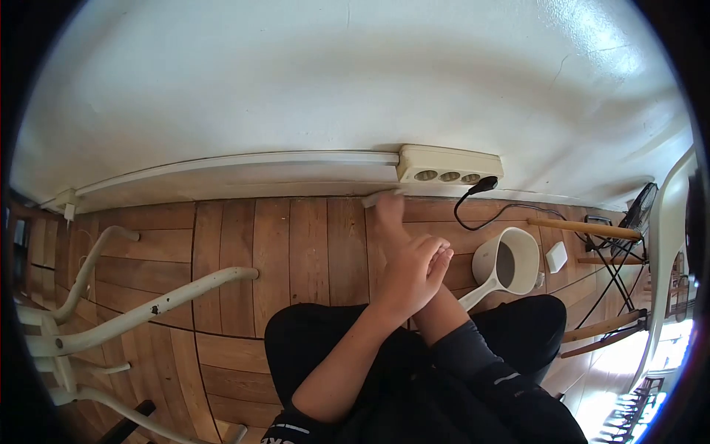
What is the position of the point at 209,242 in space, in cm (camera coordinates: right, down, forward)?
(-33.1, 3.7, 44.2)

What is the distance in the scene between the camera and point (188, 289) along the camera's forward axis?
0.829ft

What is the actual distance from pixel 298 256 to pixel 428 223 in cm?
30.7

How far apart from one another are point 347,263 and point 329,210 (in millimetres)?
120

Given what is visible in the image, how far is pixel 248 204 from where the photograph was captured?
0.473 meters

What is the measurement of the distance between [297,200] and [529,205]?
0.687 metres

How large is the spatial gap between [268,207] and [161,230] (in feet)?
1.038

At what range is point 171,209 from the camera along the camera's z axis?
445 mm

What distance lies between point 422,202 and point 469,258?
182mm

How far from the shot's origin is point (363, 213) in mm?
505

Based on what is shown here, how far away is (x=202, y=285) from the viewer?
271 millimetres

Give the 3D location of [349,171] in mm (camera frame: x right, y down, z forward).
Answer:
(-10, -98, 403)

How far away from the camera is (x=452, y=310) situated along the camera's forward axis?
29.0cm

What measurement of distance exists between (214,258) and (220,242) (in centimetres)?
4.1

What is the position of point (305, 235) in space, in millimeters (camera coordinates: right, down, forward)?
(-106, 20, 480)

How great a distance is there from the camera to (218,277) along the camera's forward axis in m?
0.297

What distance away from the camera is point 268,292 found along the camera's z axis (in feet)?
1.445

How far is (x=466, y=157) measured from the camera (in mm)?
330
